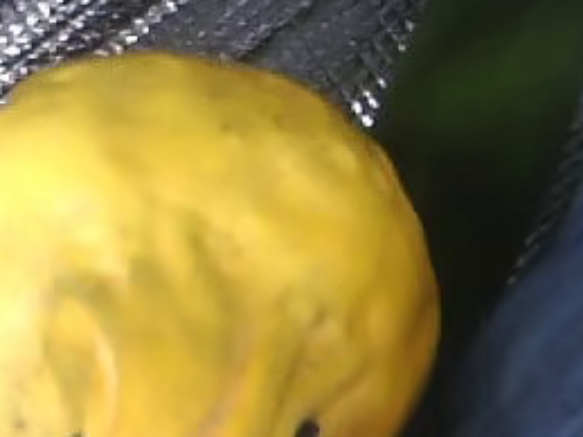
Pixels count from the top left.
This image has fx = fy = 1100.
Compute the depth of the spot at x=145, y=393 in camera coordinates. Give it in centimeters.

Its depth is about 10.5 cm.

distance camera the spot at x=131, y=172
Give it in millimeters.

Approximately 117 mm.

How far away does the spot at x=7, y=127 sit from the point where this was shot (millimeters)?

123 mm or so.

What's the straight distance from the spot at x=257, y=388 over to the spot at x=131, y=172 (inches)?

~1.1 in

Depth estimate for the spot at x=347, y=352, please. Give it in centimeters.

Roughly 12.0 cm.

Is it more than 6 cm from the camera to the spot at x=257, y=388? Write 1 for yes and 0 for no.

1

